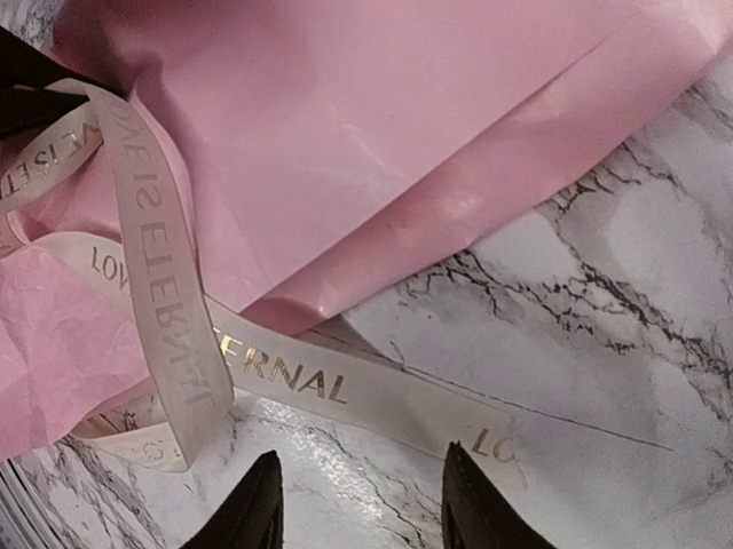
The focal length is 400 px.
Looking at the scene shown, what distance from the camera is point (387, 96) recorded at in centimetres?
10.0

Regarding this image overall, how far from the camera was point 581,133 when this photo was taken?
3.78 inches

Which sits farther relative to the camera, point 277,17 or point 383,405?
point 383,405

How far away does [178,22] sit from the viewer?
4.69 inches

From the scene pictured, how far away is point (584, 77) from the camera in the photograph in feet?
0.28

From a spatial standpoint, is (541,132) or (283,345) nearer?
(541,132)

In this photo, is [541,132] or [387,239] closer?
[541,132]

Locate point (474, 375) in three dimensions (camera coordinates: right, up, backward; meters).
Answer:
(0.039, -0.034, -0.123)

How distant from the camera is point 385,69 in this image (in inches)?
3.87

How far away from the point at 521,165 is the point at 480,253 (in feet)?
0.10

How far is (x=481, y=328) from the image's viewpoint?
4.85 inches

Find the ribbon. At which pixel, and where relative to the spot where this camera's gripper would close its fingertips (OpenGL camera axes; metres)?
[345,395], offset (-0.005, 0.010, -0.037)

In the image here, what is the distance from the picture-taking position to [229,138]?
0.12 meters

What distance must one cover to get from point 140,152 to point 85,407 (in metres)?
0.10

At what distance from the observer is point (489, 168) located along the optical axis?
4.18 inches

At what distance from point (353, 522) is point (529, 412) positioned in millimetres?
76

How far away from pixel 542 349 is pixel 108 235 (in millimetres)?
163

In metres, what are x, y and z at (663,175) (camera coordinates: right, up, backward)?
(0.112, 0.035, -0.111)
